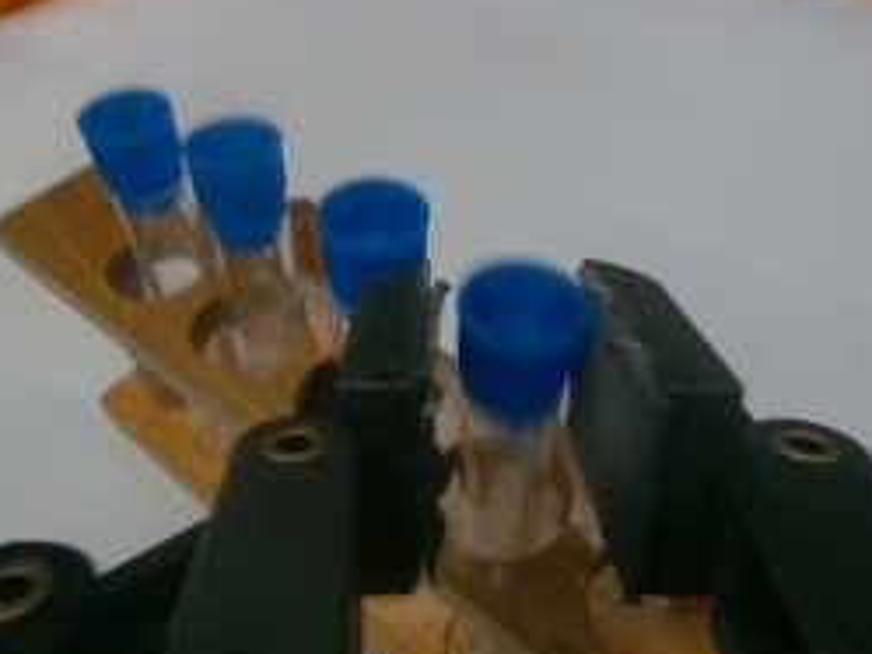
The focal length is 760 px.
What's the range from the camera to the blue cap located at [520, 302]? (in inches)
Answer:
Close to 3.6 in.
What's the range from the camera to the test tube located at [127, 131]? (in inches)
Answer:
Close to 5.2 in.
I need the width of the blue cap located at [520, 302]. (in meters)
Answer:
I'd put it at 0.014 m.
